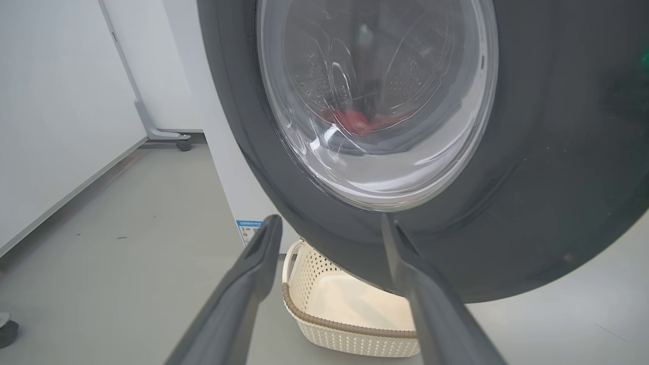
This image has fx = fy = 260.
what is distance of the spot at pixel (87, 122) to the camera
I need it in cm.
Answer:
approx. 81.5cm
Which one is closer to the lens, the spot at pixel (155, 128) or the spot at pixel (87, 57), in this image?
Answer:
the spot at pixel (87, 57)
I want to know how far the spot at pixel (61, 283) is from the camera. I need it in cm.
Answer:
approx. 47.6cm
Camera-to-spot at pixel (359, 300) range? I need it in cm.
Answer:
approx. 51.7cm
How far are the spot at pixel (259, 329) and the spot at pixel (503, 304) from each other? I need it in cm.
Answer:
approx. 53.4cm
distance camera the spot at pixel (259, 329)
I need it in cm.
Answer:
approx. 46.0cm
What distance separates the spot at pixel (503, 304) from the camera? I need it in cm.
Answer:
approx. 55.0cm
